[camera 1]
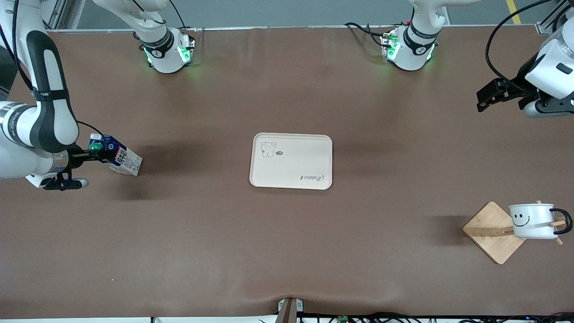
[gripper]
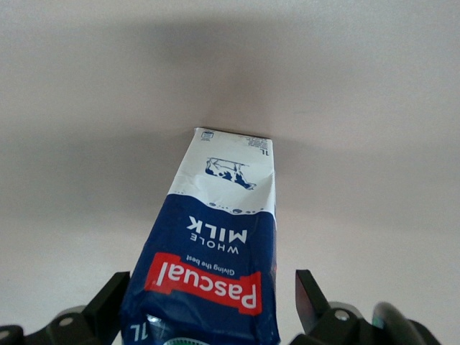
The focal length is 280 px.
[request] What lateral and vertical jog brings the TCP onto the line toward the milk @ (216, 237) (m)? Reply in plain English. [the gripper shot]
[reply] Approximately 0.00 metres right and 0.03 metres up.
